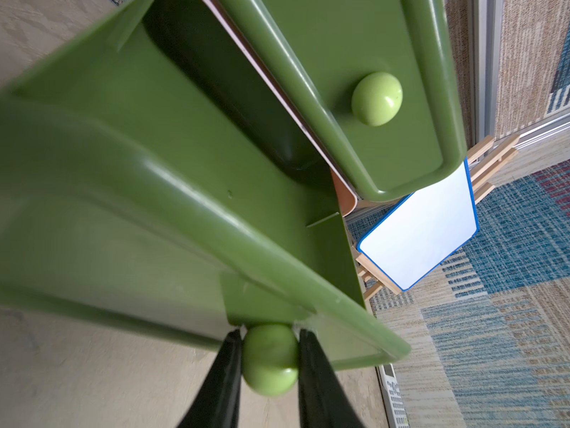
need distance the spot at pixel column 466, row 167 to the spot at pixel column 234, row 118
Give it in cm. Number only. 39.4
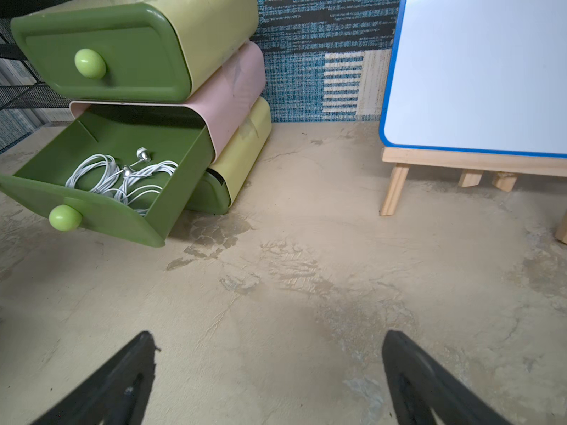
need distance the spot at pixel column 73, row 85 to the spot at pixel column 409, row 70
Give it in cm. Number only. 36.1
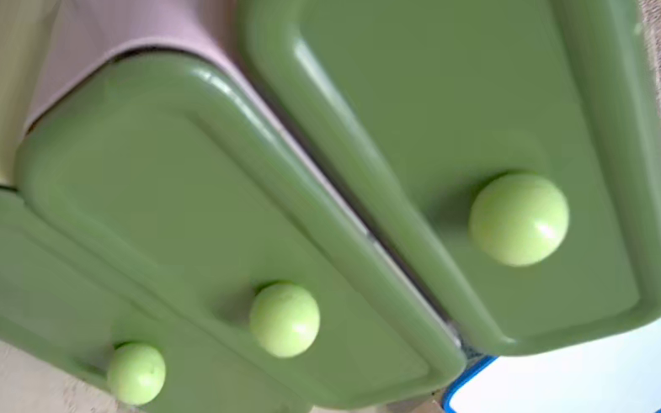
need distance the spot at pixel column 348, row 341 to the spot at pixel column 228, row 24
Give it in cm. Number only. 12.2
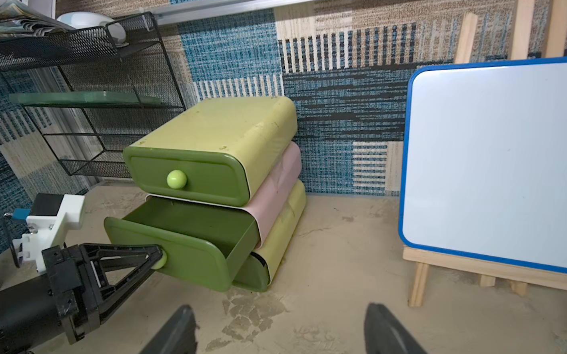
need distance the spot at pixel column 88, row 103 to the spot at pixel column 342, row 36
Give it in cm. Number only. 50.8
